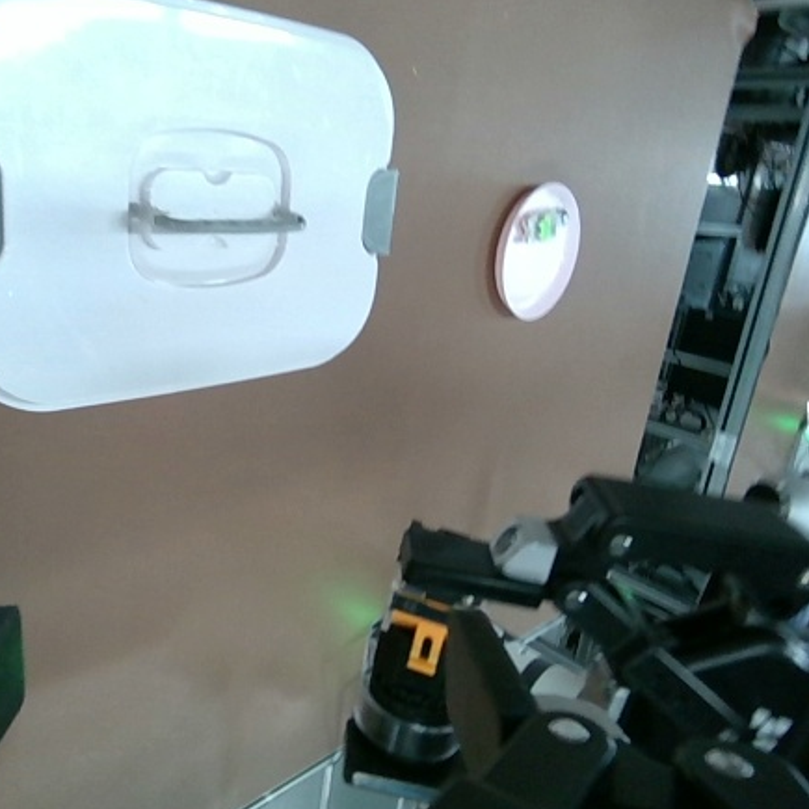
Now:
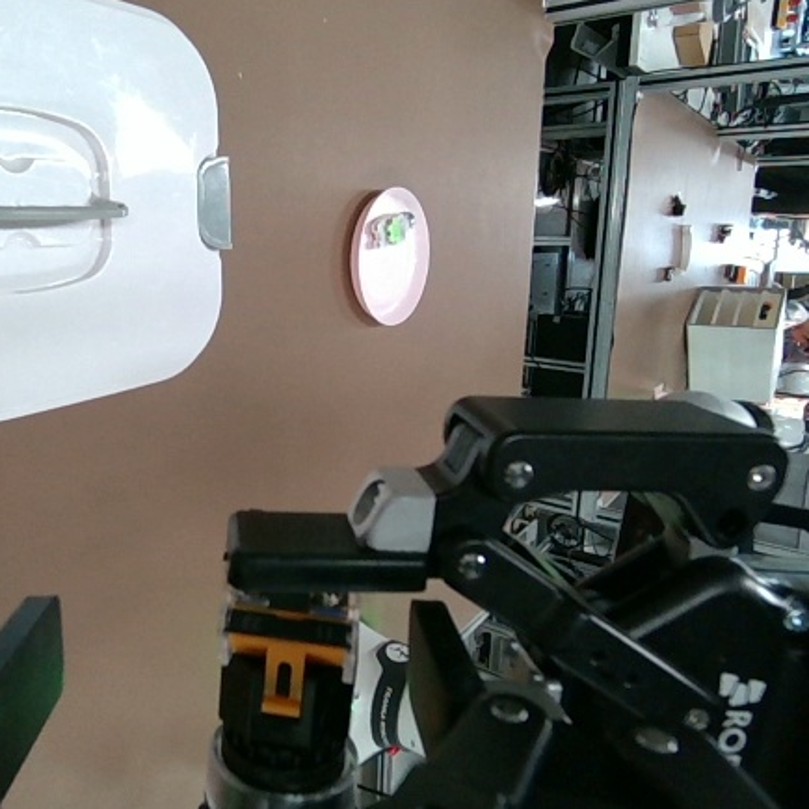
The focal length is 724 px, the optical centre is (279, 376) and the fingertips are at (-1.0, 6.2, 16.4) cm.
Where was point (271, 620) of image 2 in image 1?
[424, 607]
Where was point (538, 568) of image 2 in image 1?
[624, 609]
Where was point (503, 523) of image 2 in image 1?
[604, 572]
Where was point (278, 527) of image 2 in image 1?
[440, 545]
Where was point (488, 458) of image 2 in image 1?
[600, 529]
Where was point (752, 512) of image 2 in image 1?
[797, 601]
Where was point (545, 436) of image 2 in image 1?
[646, 522]
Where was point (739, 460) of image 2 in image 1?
[790, 566]
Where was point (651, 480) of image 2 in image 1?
[724, 562]
